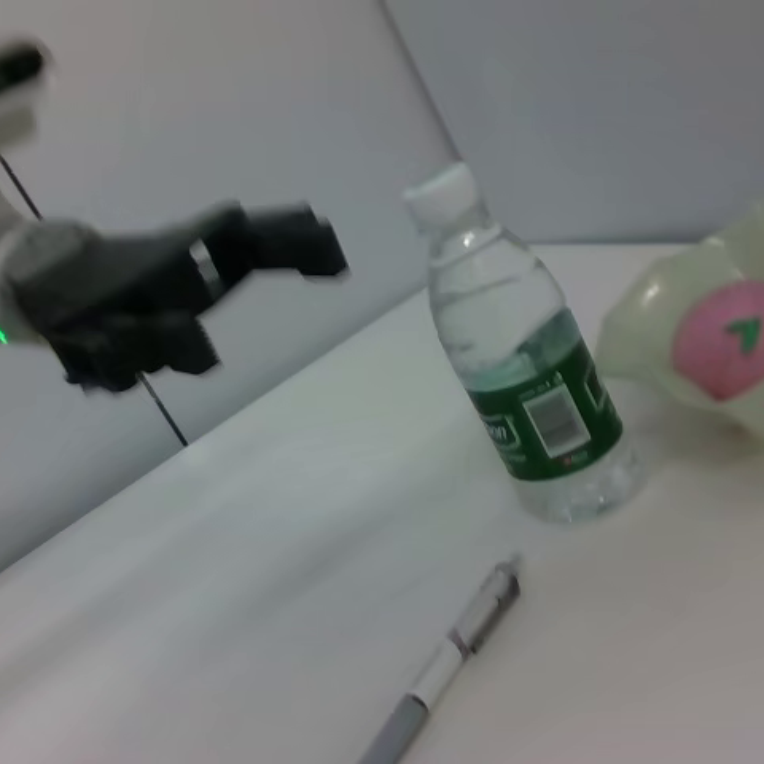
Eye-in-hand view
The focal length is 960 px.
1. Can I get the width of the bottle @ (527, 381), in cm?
Approximately 5.9 cm.
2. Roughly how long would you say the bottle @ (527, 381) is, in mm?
Approximately 174 mm.
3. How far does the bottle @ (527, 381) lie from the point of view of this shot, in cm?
Approximately 43.1 cm.
